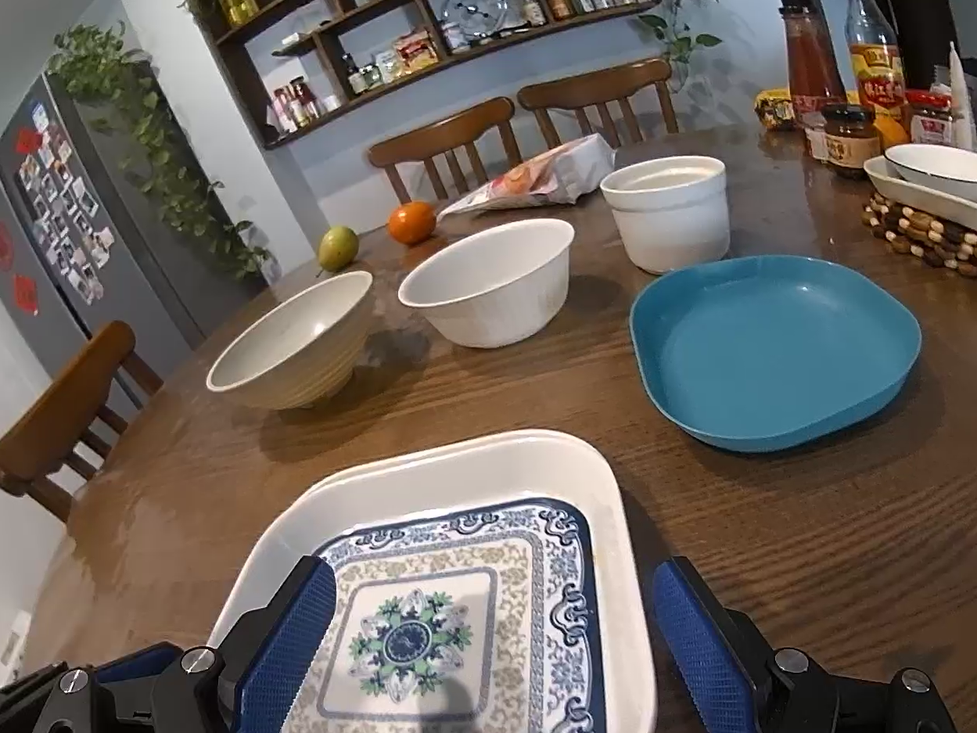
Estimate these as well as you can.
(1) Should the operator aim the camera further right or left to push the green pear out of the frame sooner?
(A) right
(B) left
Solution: A
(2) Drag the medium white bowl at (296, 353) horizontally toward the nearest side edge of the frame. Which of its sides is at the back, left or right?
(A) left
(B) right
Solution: B
